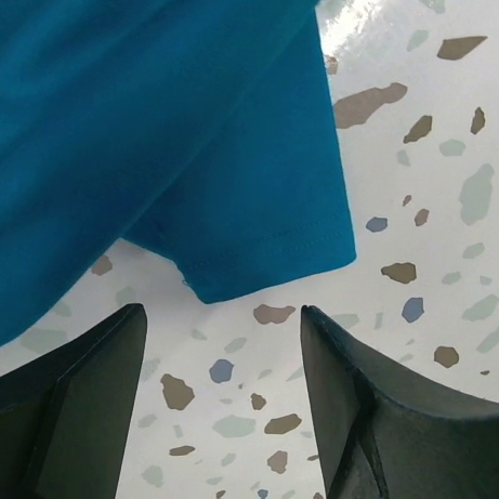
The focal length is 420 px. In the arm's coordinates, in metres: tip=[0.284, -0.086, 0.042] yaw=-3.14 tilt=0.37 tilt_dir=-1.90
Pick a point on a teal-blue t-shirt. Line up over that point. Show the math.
Teal-blue t-shirt: pixel (73, 115)
Spot straight below the gripper: (216, 273)
Offset right in the picture: about -0.044 m
Offset up in the picture: about 0.064 m
Picture right, in the arm's axes = (cos(yaw), sin(yaw)) = (cos(-3.14), sin(-3.14)) = (-1.000, -0.002)
Picture up, in the arm's axes = (-sin(yaw), cos(yaw)) = (0.002, -1.000)
Move = offset right * picture right + offset up * picture up = -0.044 * (-1.000, -0.002) + 0.064 * (0.002, -1.000) = (0.044, -0.064) m
Goal = tip + move = (0.284, -0.086) + (0.044, -0.064) = (0.328, -0.150) m
Distance to move = sqrt(0.044^2 + (-0.064)^2) = 0.078 m
Lined up to begin with (within 0.02 m)? 0.078 >= 0.02, so no
